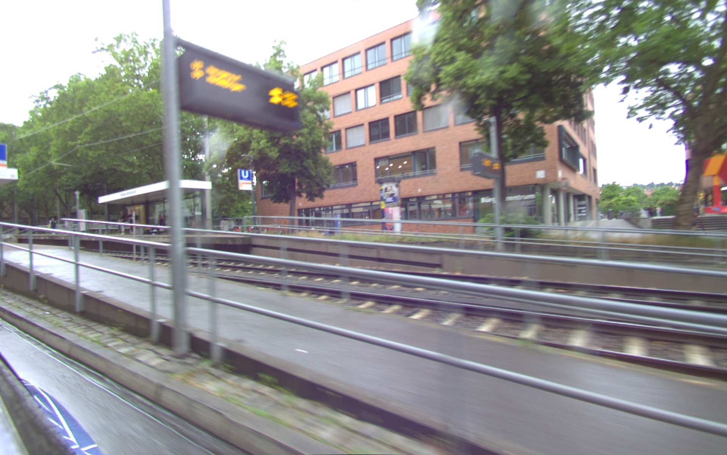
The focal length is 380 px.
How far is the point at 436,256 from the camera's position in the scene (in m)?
11.9

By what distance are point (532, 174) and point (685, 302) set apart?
20.2 meters

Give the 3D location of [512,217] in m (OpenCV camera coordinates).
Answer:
(7.21, -0.39, 17.57)

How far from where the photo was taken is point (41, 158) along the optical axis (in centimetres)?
3840

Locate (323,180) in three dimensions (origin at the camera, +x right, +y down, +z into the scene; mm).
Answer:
(-2582, -3377, 28836)

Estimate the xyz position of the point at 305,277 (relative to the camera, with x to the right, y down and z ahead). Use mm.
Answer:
(-1570, 1512, 11403)

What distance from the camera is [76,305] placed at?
5869 millimetres

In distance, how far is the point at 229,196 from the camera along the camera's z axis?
3703cm

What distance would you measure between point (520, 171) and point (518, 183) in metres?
0.80

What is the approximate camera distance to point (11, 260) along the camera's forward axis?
9235 millimetres

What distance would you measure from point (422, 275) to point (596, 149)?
52.7 m

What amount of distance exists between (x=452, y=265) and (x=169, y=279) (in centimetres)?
784

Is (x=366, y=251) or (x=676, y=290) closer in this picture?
(x=676, y=290)

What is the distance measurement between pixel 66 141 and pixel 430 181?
1208 inches

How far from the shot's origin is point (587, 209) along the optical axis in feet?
129

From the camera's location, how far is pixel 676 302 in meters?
6.44

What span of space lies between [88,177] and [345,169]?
2502cm

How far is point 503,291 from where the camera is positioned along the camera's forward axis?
8.19 metres

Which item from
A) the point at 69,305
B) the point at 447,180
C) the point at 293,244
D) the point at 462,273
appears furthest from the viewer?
the point at 447,180

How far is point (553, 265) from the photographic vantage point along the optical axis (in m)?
9.86

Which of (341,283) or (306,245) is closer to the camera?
(341,283)

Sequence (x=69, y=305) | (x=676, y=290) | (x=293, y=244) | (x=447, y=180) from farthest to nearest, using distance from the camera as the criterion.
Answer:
(x=447, y=180), (x=293, y=244), (x=676, y=290), (x=69, y=305)
